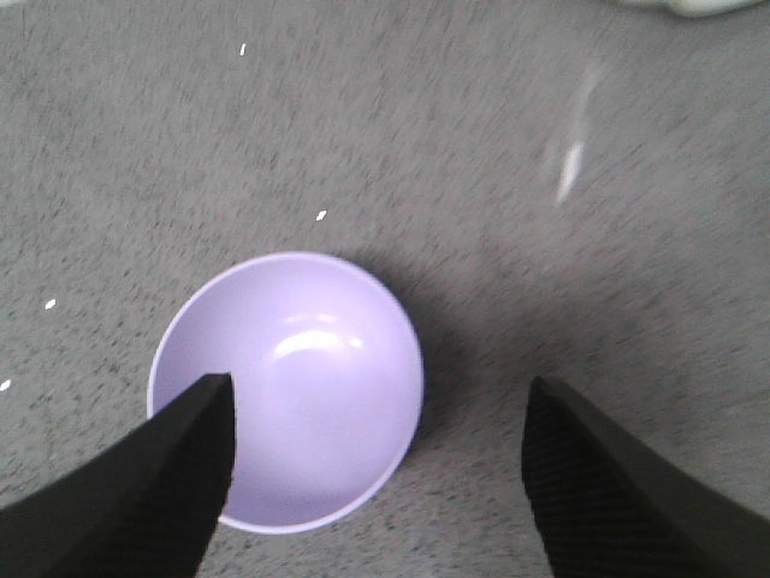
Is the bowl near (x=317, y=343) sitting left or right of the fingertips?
left
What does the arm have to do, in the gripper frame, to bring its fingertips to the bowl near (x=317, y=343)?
left by 3.5 centimeters / down by 8.2 centimeters / forward by 18.5 centimeters
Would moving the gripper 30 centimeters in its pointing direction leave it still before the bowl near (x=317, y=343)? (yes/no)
no
